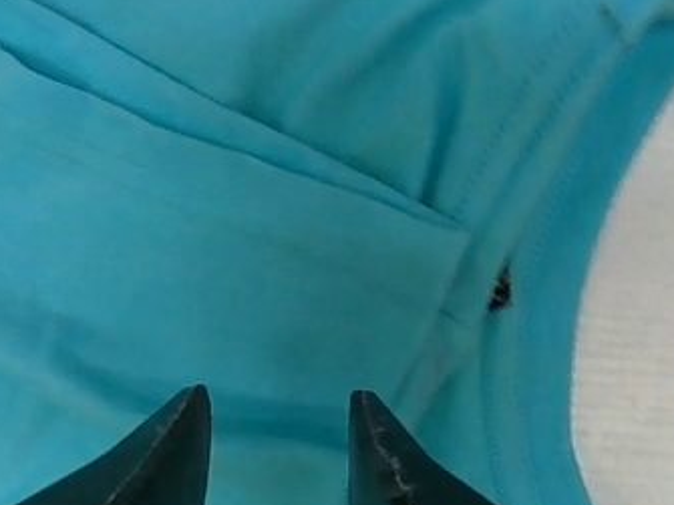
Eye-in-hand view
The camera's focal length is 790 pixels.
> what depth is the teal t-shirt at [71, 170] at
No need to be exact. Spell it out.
twenty-one centimetres
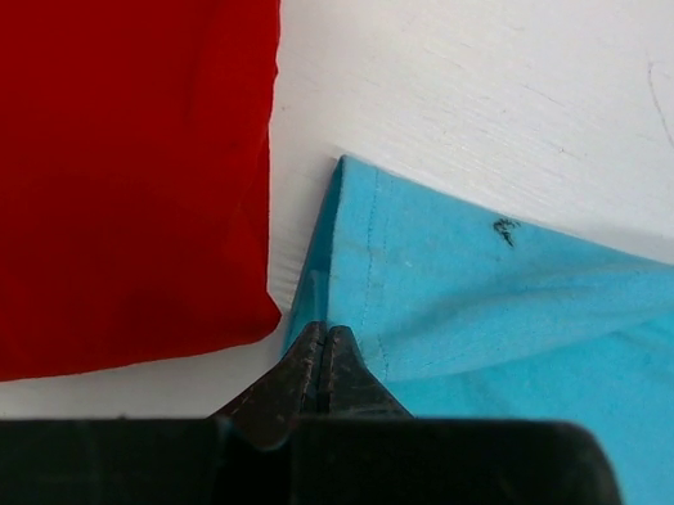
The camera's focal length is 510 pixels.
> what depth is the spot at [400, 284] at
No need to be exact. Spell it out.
nineteen centimetres
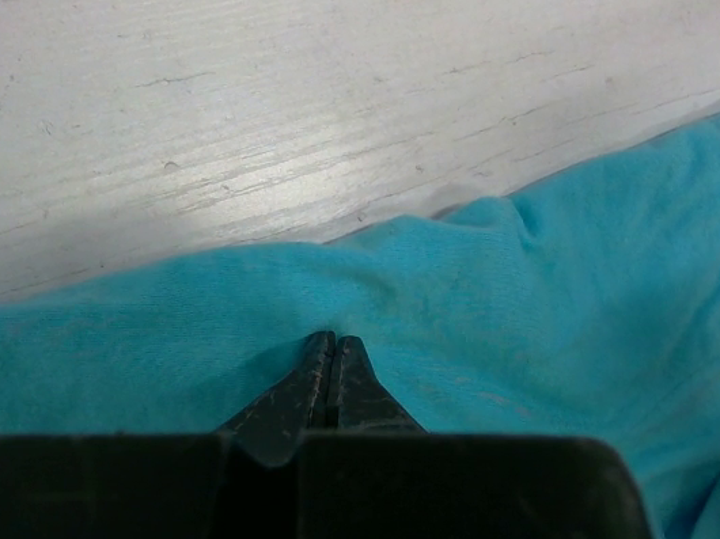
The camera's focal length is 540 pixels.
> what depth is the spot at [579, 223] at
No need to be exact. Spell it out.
eighteen centimetres
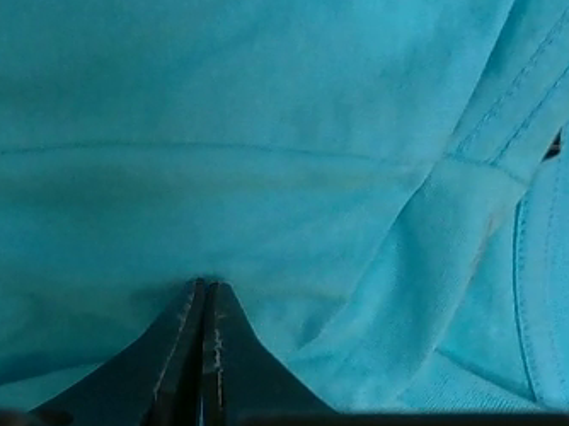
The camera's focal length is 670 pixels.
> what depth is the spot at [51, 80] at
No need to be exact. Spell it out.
thirteen centimetres
